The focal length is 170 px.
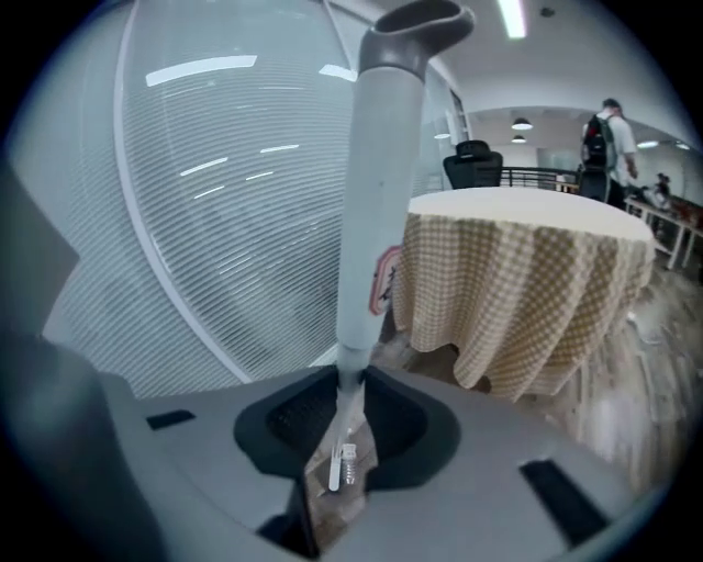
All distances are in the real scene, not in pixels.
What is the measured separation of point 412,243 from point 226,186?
64.4cm

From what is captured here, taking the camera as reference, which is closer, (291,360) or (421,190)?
(291,360)

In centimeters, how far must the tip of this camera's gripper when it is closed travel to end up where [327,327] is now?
81.0

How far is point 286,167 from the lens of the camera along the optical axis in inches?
21.31

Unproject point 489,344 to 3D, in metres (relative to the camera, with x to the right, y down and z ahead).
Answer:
(0.321, 0.136, 0.313)

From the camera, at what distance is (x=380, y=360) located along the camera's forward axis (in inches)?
34.55

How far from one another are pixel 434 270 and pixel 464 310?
13.1cm

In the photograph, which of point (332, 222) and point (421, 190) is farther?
point (421, 190)

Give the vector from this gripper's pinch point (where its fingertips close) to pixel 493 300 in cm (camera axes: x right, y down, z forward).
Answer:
(29.4, -2.4, 17.1)

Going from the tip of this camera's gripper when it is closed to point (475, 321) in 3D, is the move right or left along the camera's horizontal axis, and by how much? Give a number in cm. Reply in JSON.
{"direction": "right", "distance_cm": 29.9}

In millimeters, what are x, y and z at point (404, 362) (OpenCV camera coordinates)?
(280, 411, 822)

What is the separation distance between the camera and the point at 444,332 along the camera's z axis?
46.5 cm

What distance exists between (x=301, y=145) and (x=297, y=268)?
52.5cm

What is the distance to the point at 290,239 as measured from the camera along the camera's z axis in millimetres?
640

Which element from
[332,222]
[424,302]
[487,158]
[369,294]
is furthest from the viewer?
[487,158]

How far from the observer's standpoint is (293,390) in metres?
0.070

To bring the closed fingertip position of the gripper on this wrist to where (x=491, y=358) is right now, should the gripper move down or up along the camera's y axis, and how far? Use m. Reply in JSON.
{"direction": "down", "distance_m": 0.133}

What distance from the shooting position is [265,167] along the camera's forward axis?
49.4 cm

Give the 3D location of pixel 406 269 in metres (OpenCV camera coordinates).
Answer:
(0.199, -0.061, 0.588)

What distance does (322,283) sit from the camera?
31.41 inches

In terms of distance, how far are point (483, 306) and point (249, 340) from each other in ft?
2.614

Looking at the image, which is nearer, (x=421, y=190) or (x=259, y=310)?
(x=259, y=310)

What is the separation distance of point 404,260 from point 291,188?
52.4 cm

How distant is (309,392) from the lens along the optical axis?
0.249 feet

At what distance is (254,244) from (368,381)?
0.625m

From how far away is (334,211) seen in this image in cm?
74.0

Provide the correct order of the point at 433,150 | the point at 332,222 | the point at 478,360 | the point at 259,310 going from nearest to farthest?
the point at 478,360 → the point at 259,310 → the point at 332,222 → the point at 433,150
